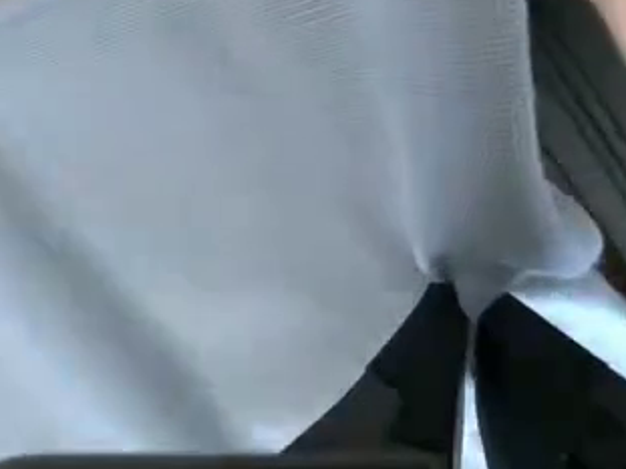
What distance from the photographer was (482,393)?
9.2cm

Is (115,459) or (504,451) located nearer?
(115,459)

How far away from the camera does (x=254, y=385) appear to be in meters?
0.164

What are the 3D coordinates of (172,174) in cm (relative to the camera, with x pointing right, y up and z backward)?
(-2.7, 1.2, -13.4)

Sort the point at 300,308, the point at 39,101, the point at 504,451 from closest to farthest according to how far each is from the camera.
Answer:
the point at 504,451, the point at 39,101, the point at 300,308

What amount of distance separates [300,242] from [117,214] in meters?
0.038

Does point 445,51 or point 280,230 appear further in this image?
point 280,230

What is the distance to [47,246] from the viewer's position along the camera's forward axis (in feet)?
0.483

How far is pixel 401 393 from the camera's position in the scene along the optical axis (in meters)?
0.068

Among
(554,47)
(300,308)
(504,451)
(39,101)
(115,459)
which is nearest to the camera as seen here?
(115,459)

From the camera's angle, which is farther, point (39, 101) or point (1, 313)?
point (1, 313)

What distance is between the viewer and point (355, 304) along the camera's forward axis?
146 mm

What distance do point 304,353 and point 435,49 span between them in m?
0.080

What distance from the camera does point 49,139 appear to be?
0.438ft

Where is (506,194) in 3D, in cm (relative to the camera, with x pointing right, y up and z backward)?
(3.5, 0.7, -11.5)

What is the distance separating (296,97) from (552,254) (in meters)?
0.056

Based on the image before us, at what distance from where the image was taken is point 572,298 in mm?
128

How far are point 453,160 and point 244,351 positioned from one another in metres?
0.072

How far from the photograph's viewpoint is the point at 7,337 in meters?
0.161

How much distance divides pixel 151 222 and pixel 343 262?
40 mm

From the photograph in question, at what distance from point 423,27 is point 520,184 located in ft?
0.106

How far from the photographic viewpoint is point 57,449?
18.8 centimetres

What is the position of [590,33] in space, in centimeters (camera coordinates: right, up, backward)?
(4.6, 3.4, -10.3)
